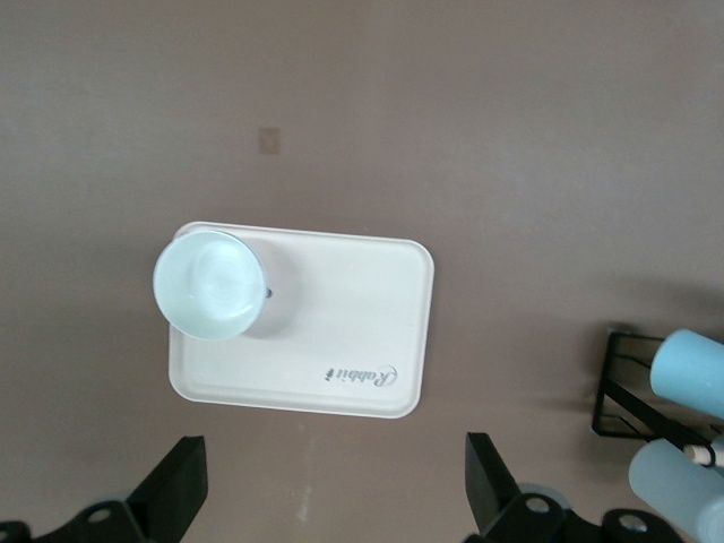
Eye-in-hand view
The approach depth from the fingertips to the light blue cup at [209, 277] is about fourteen inches.
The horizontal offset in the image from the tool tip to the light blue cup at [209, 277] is seven inches to the left.
